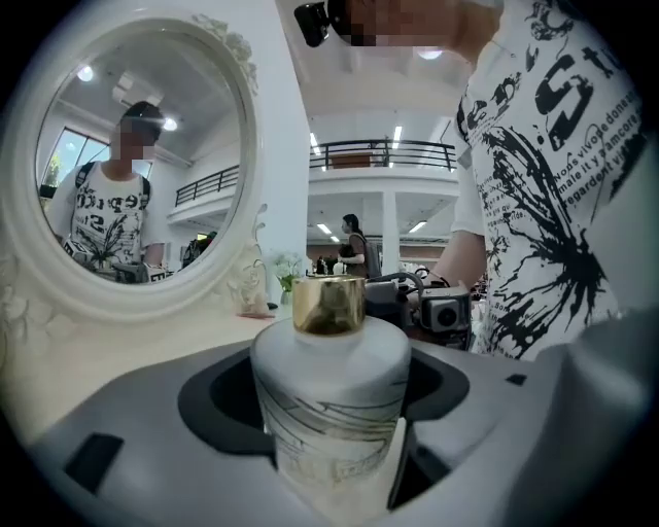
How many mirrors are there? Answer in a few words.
One mirror
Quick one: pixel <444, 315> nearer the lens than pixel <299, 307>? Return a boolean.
False
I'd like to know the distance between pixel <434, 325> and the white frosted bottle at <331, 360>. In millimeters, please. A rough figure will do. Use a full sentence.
Measured in 3D, the distance from pixel <434, 325> to the white frosted bottle at <331, 360> is 106 mm.
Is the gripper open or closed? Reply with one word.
Open
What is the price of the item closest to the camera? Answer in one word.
Unknown
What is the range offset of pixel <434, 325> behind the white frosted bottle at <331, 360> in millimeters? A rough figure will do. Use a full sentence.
Compared with the white frosted bottle at <331, 360>, pixel <434, 325> is farther from the lens by 51 mm.
